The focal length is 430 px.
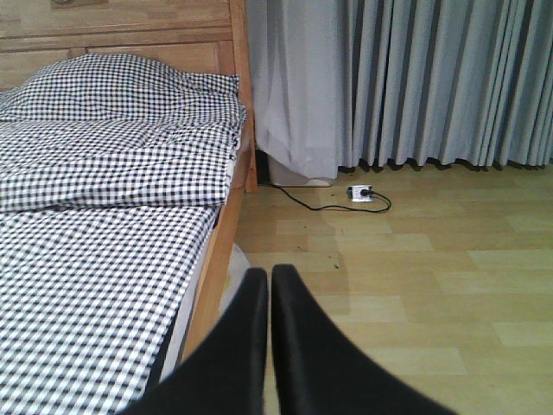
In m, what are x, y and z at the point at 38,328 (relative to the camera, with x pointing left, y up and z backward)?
(0.383, -0.234, -0.730)

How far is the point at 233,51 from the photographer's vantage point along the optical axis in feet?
6.071

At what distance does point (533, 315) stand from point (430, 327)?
1.092ft

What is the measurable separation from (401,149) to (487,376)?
1.286 metres

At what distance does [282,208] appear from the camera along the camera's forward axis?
199.5 cm

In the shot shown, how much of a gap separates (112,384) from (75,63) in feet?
4.891

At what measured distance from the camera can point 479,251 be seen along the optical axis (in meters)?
1.650

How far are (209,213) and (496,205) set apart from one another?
1459 millimetres

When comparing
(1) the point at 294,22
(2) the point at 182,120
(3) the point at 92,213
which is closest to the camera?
(3) the point at 92,213

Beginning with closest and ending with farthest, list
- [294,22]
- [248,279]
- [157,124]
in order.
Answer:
[248,279] < [157,124] < [294,22]

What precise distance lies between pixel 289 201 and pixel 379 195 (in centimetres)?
43.7

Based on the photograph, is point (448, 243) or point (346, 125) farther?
point (346, 125)

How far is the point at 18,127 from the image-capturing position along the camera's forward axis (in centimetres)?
139.2

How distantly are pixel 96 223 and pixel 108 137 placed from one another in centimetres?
35.1

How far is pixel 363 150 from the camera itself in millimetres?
2281

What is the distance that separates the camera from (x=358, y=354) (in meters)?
0.075

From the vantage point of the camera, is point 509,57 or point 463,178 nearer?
point 509,57

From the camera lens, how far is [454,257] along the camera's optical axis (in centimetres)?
162.4

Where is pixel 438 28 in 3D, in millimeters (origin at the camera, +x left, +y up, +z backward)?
(-785, 733, -1966)

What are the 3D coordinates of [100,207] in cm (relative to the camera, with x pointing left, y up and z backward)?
(41.5, -4.5, -108.3)

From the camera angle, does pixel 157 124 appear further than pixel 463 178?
No

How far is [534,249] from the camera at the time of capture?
5.397 ft

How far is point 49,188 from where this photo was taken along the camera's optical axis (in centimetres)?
108.3
